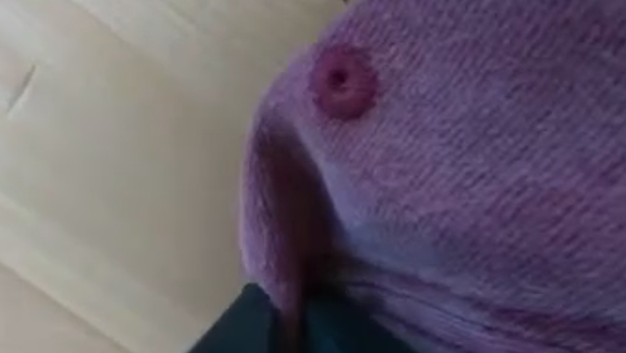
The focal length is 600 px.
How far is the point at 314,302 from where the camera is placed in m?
0.093

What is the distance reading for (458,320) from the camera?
0.108m

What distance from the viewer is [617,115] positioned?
0.102 metres

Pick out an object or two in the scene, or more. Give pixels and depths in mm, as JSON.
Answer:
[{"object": "top button", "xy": [342, 80], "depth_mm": 100}]

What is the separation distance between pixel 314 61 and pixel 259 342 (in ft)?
0.149

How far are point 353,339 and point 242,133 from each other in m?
0.038

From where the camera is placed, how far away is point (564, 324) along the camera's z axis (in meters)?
0.107

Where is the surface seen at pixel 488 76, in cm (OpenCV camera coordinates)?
(2.7, -1.6, 10.0)

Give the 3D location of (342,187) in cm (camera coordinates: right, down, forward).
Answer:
(0.5, 0.2, 10.3)

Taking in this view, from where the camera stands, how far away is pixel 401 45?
0.325 ft

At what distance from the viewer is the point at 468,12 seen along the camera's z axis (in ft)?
0.323

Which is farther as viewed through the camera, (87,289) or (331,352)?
(87,289)

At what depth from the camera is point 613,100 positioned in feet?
0.334

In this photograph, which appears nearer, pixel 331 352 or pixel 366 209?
pixel 331 352

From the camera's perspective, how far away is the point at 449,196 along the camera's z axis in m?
0.101

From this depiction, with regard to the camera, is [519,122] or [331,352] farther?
[519,122]

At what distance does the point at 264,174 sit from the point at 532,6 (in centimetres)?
4.9

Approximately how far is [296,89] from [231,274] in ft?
0.111
